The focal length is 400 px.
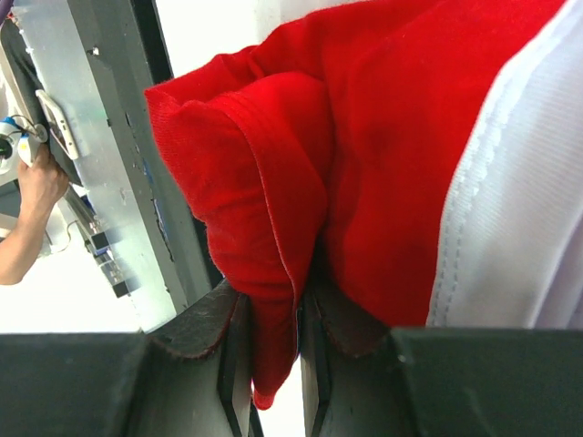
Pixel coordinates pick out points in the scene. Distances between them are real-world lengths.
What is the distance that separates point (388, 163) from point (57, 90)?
577 millimetres

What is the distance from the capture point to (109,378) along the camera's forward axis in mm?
31

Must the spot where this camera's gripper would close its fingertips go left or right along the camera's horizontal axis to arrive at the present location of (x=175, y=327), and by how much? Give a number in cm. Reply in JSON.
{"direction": "left", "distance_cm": 1.8}

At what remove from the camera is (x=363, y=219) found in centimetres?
9.7

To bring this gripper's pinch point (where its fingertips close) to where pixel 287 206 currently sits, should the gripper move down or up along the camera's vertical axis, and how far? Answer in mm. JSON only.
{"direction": "up", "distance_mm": 21}

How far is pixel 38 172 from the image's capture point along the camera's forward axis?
0.86m

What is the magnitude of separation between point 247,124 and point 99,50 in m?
0.24

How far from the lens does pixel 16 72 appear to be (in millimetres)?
835

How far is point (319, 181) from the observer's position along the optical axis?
9.6cm

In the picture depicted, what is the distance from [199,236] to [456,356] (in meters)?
0.25

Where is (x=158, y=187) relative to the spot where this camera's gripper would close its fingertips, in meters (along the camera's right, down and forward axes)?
(-0.095, -0.042, 0.147)

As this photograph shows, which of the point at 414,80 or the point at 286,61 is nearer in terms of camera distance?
the point at 414,80

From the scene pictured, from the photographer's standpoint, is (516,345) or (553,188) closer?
(516,345)

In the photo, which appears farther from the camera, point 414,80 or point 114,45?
point 114,45

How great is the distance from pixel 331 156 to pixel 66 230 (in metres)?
1.06

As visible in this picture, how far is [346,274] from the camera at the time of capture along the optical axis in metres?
0.10

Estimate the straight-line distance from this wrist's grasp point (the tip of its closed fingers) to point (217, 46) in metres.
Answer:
0.09

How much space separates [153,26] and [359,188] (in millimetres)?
172

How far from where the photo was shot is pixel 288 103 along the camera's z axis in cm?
9.0

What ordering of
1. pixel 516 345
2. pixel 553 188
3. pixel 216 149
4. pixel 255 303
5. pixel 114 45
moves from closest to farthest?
1. pixel 516 345
2. pixel 553 188
3. pixel 216 149
4. pixel 255 303
5. pixel 114 45

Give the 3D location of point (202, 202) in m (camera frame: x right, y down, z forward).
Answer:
(-0.021, -0.004, 0.092)

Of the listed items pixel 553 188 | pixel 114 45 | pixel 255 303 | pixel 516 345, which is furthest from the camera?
pixel 114 45

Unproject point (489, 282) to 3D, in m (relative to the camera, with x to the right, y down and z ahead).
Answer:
(0.037, 0.012, 0.075)

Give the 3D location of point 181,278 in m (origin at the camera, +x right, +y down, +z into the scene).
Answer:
(-0.097, 0.053, 0.349)

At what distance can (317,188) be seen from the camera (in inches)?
3.80

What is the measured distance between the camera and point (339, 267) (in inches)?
4.19

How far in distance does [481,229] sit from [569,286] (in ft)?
0.06
